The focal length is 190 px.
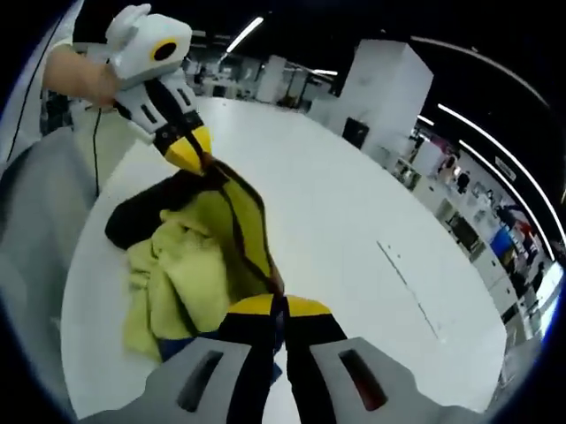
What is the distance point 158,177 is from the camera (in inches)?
13.09

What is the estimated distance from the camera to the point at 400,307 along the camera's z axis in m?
0.25

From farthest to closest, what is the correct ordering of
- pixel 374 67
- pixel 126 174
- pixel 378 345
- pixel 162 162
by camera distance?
pixel 374 67
pixel 162 162
pixel 126 174
pixel 378 345

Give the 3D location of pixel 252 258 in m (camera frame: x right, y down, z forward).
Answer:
(-0.021, 0.036, 0.142)

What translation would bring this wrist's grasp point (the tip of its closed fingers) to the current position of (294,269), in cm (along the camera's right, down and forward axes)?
(1.0, 2.8, 13.5)

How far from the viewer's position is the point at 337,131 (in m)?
2.93

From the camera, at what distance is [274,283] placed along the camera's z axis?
12.2cm

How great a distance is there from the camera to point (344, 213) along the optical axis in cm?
43.1

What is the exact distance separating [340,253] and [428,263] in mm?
304

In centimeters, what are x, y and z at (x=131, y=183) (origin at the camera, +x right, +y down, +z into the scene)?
(-30.1, -6.0, 29.1)

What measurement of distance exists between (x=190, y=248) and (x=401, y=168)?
3336 mm

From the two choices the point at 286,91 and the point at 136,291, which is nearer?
the point at 136,291

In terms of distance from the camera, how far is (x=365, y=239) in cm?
37.2

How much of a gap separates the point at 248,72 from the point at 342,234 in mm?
6421

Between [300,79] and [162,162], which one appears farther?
[300,79]

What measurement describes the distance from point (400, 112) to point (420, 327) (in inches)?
122.06

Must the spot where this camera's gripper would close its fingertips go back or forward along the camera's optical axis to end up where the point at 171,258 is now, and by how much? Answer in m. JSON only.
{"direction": "forward", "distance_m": 0.036}

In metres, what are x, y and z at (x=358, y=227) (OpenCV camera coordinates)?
(0.180, 0.034, 0.402)

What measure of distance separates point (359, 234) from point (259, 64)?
21.328 feet

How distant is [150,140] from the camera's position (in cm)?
13.8

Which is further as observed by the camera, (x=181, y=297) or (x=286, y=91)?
(x=286, y=91)

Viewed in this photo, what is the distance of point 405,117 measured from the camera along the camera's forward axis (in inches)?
88.56

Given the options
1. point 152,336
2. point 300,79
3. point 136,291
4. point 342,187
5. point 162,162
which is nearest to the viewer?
point 152,336

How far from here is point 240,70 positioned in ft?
15.13

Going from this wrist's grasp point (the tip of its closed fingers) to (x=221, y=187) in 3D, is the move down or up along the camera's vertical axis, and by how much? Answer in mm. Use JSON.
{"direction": "up", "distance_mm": 80}

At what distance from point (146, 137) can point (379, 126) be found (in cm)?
291.6

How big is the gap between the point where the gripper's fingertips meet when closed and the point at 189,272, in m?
0.09
